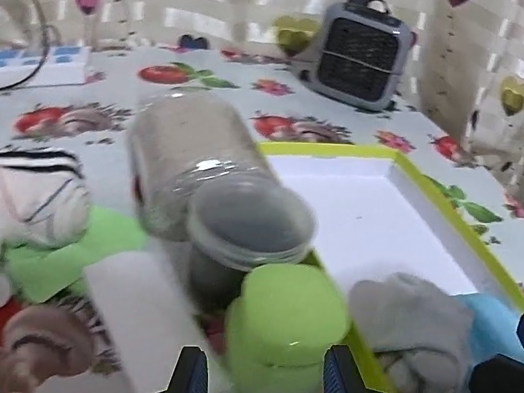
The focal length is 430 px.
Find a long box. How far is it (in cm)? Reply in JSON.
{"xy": [444, 221], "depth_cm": 34.6}
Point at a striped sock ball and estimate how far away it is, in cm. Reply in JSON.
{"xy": [28, 201], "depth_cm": 22.4}
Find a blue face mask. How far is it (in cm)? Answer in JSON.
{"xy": [493, 325], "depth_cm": 23.6}
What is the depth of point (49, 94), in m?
0.419
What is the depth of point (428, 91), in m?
0.696
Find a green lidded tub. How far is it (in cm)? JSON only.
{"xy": [288, 332], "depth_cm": 17.9}
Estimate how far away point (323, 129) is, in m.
0.472
